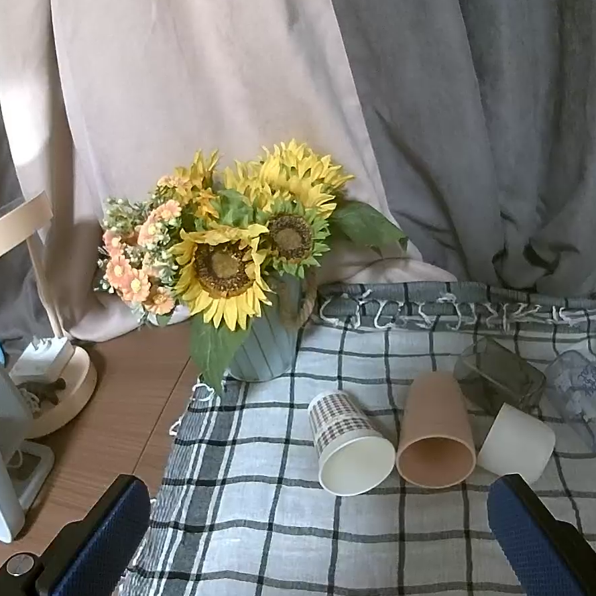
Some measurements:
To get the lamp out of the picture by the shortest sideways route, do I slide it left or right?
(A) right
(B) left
B
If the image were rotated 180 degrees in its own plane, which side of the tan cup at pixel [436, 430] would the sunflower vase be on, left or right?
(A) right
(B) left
A
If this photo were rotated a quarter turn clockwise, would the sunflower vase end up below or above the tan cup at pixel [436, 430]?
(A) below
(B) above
B
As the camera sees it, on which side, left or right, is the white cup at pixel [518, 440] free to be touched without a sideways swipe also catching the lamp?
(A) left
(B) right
B
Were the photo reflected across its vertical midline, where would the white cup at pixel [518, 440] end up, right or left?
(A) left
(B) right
A
